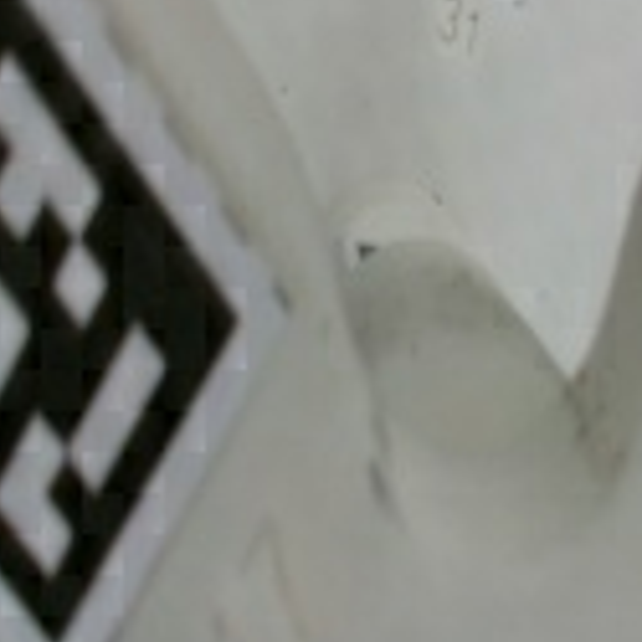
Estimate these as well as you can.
I need to know which of the spot at pixel (382,582) and the spot at pixel (536,187) is farther from the camera. -> The spot at pixel (536,187).
which of the spot at pixel (254,531) and the spot at pixel (608,33) does the camera see from farther away -> The spot at pixel (608,33).
Let me check the distance from the spot at pixel (536,187) to the spot at pixel (254,531). A rough figure will do. -> 101 mm.
Please tell me the depth of the spot at pixel (557,100) as seen from the camera. A rough figure will do. -> 139 mm.
Roughly how far is the spot at pixel (608,33) from the spot at pixel (557,100) in the actual scene? A rough figure will do. -> 11 mm.
Between the spot at pixel (382,582) and the spot at pixel (526,2), how far is it? A rough figure will do. -> 100 mm.
What's the distance from my viewpoint to the spot at pixel (526,2)? A rough figure will do. -> 138 mm.
How far into the scene is the spot at pixel (454,17), counting from the camera? A rough figure will do. -> 138 mm.
